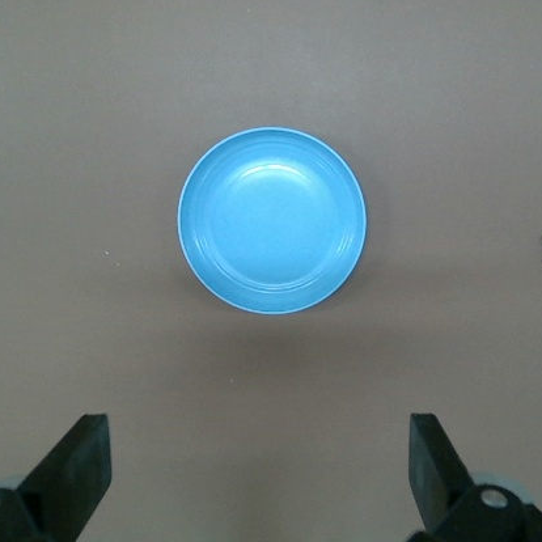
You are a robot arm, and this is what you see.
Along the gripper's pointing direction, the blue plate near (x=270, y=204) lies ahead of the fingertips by 15in.
